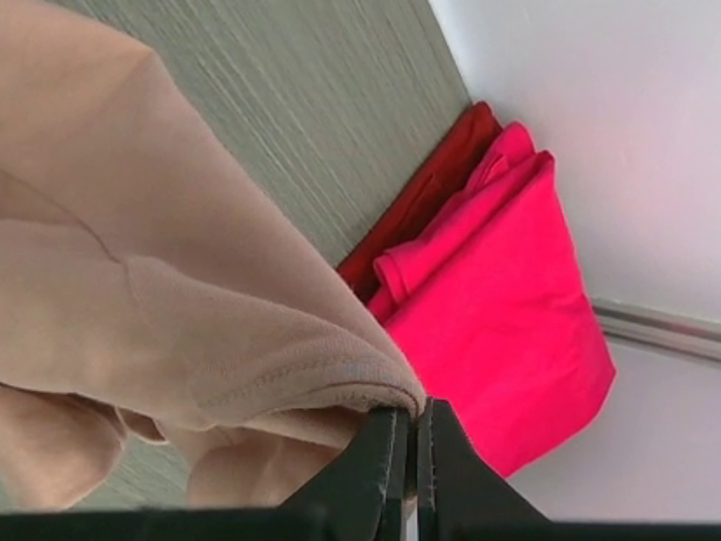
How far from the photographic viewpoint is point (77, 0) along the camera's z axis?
32.3 centimetres

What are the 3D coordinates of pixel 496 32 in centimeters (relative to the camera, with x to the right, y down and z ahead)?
(9.6, -16.6, 48.2)

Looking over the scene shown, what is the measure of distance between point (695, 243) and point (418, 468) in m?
0.502

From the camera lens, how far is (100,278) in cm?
19.8

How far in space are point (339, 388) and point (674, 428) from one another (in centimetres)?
51.7

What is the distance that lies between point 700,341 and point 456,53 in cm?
33.3

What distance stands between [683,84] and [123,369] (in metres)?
0.387

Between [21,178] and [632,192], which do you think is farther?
[632,192]

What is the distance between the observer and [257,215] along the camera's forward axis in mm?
210

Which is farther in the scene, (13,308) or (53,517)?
(13,308)

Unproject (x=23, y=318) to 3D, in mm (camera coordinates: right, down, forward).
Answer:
(-95, 14, 202)

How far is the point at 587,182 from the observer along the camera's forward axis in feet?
1.784

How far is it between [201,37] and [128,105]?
14.3 cm

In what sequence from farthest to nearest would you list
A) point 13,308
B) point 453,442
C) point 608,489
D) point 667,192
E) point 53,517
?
point 608,489 → point 667,192 → point 13,308 → point 453,442 → point 53,517

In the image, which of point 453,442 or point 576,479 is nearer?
point 453,442

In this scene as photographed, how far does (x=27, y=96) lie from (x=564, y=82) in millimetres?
358

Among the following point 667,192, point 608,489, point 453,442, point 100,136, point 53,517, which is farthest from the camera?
point 608,489

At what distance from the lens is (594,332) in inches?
22.11

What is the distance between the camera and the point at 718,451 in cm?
52.9

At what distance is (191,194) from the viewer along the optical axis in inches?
8.52

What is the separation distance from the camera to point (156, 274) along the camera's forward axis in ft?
0.628

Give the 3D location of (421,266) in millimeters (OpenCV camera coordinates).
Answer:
(40, -2, 441)

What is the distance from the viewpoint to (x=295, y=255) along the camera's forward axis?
197mm
